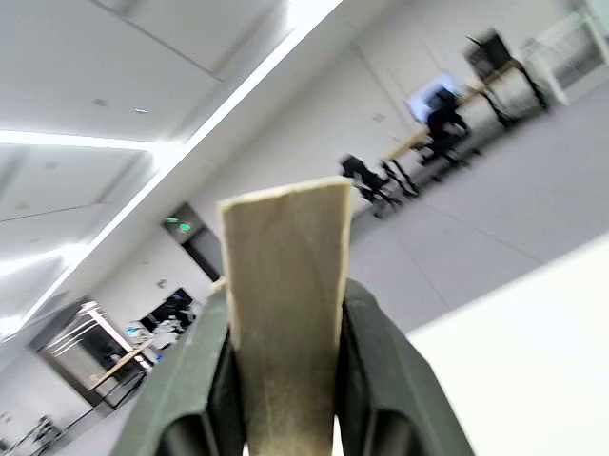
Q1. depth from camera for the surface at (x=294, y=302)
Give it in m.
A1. roughly 0.062 meters

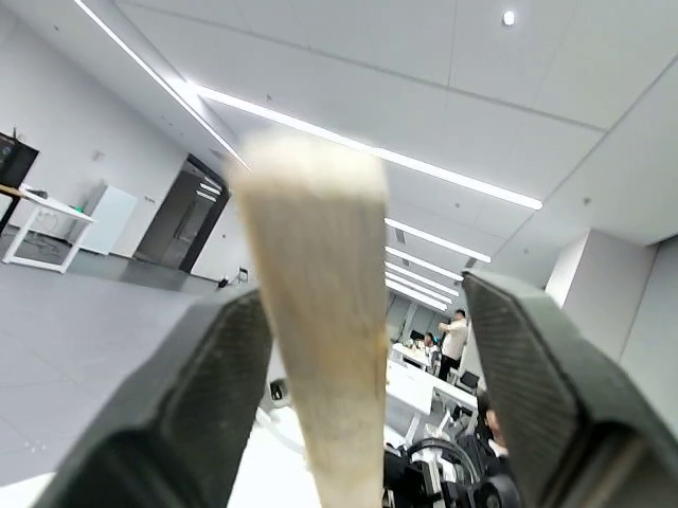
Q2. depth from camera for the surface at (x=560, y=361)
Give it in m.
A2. roughly 0.056 meters

